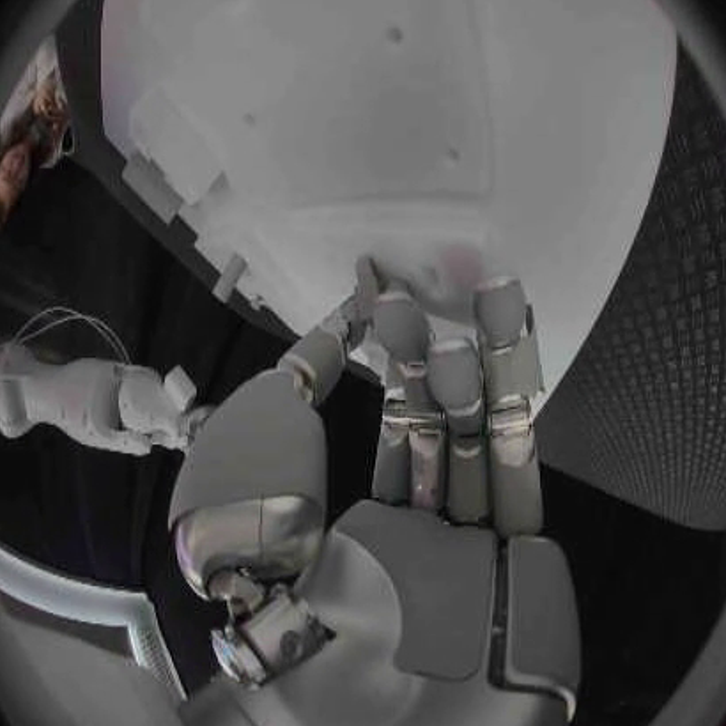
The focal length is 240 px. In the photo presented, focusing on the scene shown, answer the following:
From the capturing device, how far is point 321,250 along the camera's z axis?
14.5cm

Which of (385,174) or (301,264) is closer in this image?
(385,174)

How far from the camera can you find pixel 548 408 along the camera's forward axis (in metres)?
0.16

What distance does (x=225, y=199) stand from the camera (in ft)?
0.50

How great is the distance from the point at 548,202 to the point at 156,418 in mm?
398

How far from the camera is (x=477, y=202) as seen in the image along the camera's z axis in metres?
0.07

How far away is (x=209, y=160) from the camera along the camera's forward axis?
0.380 ft

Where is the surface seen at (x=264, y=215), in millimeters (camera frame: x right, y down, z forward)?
(-67, -81, 148)

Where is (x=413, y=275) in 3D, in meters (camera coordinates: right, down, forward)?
(0.025, -0.035, 0.116)

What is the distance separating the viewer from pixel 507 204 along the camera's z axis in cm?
6.8

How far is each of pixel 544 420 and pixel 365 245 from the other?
199mm

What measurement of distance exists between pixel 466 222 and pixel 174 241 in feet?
1.65

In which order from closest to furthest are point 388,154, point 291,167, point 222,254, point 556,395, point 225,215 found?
1. point 388,154
2. point 291,167
3. point 556,395
4. point 225,215
5. point 222,254

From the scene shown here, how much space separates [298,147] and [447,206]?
62mm

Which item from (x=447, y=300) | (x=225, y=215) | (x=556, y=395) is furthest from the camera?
(x=225, y=215)

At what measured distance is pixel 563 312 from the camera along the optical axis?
87mm

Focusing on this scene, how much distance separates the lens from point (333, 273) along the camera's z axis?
0.16 m

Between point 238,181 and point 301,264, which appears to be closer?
point 238,181

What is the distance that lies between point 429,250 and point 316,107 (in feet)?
0.21

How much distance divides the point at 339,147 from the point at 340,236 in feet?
0.15

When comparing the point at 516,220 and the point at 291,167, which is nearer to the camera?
the point at 516,220

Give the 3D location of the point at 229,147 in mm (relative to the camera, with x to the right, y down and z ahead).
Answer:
(-75, -96, 104)

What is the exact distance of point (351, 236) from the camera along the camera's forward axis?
11.7 cm
